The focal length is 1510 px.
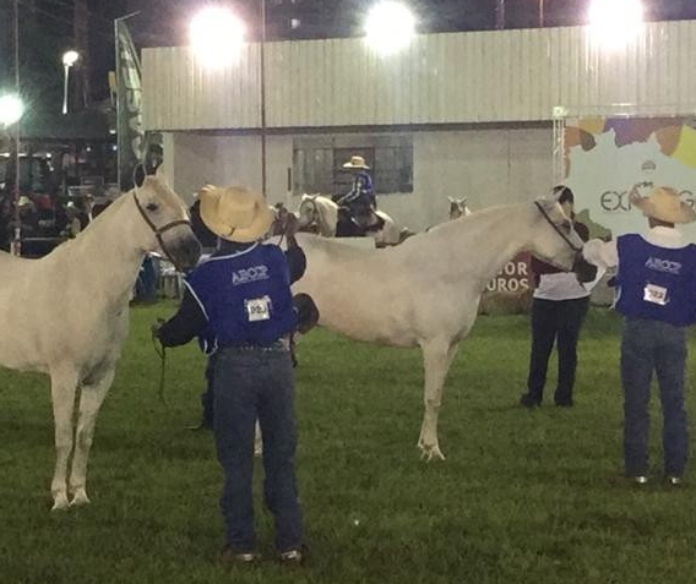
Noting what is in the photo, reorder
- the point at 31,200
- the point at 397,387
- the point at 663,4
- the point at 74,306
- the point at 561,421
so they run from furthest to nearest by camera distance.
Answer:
1. the point at 663,4
2. the point at 31,200
3. the point at 397,387
4. the point at 561,421
5. the point at 74,306

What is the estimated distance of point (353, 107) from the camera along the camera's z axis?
104ft

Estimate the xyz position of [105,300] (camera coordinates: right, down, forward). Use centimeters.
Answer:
(-145, 5, 903)

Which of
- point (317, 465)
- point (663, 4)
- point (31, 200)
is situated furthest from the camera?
point (663, 4)

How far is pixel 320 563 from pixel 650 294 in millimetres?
3240

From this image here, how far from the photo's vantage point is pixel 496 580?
7.46 metres

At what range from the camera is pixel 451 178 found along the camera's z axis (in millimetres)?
31443

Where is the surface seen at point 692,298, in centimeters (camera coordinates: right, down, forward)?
(226, 4, 993)

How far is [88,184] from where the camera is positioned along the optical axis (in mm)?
51124

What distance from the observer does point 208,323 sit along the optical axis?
24.9 ft

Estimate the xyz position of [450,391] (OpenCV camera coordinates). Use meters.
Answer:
(1.02, 0.99, 15.09)

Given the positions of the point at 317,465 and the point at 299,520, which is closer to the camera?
the point at 299,520

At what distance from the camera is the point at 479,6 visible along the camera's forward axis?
215ft

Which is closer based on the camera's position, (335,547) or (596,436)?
(335,547)

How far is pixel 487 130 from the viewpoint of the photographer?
31126 millimetres

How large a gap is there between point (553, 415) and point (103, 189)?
35.6 m

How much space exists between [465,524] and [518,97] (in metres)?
22.0

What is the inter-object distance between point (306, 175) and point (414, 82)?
11.0ft

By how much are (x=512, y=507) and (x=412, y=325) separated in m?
2.33

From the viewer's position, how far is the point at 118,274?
9022 mm

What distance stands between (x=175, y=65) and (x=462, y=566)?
2631cm

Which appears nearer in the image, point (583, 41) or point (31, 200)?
point (583, 41)

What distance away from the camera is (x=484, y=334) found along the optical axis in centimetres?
2137
